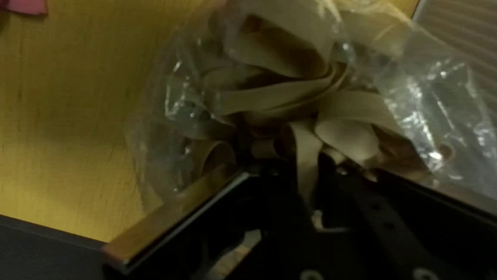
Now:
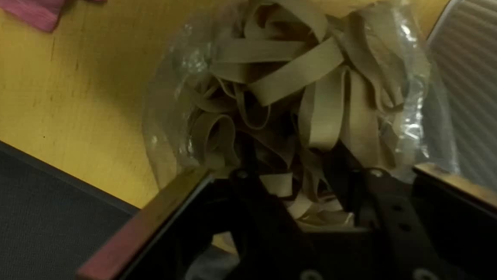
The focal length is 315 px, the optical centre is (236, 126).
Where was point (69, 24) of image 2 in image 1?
[3, 48]
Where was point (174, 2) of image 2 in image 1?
[130, 11]
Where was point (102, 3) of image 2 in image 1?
[42, 18]
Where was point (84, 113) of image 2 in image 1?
[35, 149]
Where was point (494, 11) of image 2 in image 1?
out of view
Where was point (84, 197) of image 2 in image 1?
[47, 243]
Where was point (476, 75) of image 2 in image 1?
[479, 59]
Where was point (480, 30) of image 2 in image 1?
[471, 12]
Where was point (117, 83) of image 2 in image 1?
[72, 110]
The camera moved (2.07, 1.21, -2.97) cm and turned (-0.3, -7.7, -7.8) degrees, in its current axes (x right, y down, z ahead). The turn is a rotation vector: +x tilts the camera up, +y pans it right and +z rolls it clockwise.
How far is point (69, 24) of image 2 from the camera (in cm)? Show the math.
Match in image 1: (3, 48)
Lens distortion: small
Without the rotation = (3, 48) rotated by (0.3, 7.7, 7.8) degrees = (74, 27)
Disparity in x = 74 - 69 = 5 px, too small to triangulate
Depth by eye ≈ 32.9 cm
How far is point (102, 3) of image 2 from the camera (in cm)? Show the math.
Match in image 1: (42, 18)
Lens distortion: small
Without the rotation = (42, 18) rotated by (0.3, 7.7, 7.8) degrees = (111, 2)
Disparity in x = 111 - 102 = 9 px, too small to triangulate
Depth by eye ≈ 31.1 cm
